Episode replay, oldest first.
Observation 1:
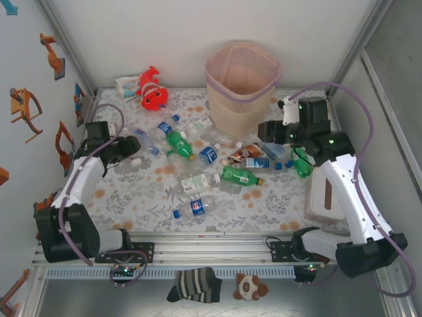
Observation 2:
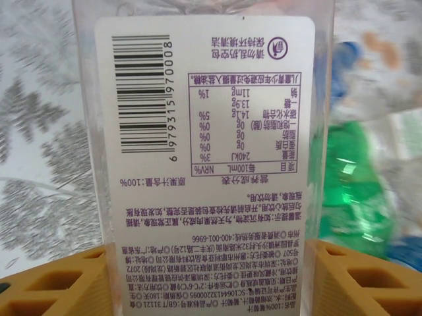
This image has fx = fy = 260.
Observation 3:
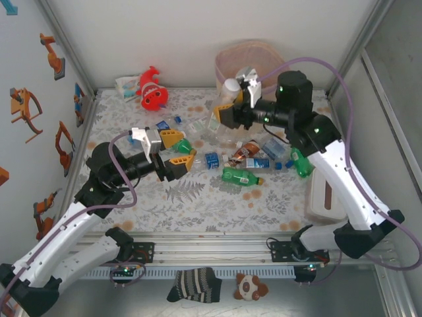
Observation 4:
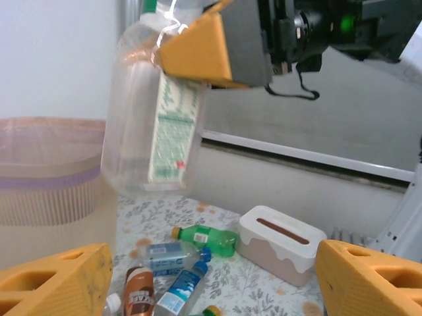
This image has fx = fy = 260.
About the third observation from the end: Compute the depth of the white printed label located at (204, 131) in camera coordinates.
2.4 inches
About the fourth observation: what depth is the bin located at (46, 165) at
13.3 inches
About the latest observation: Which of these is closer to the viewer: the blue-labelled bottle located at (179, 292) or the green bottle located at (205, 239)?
the blue-labelled bottle
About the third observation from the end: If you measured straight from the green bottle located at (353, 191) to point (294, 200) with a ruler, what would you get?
7.6 inches
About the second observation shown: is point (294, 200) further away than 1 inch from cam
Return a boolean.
true
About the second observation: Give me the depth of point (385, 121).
11.0 inches
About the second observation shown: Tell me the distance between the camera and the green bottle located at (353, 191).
9.0 inches
